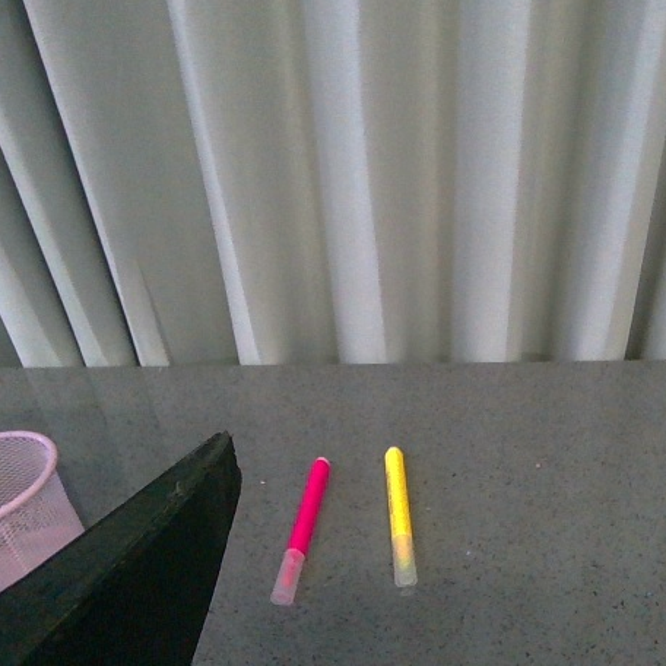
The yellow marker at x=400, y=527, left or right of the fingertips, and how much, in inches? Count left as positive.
0.9
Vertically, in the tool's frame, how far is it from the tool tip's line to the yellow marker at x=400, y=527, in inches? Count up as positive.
-11.3
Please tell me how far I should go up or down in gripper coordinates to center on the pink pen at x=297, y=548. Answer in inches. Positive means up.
-11.4
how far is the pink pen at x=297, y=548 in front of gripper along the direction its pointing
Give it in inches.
8.3
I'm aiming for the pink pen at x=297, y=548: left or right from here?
left
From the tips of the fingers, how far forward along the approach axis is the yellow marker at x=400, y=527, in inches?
9.0
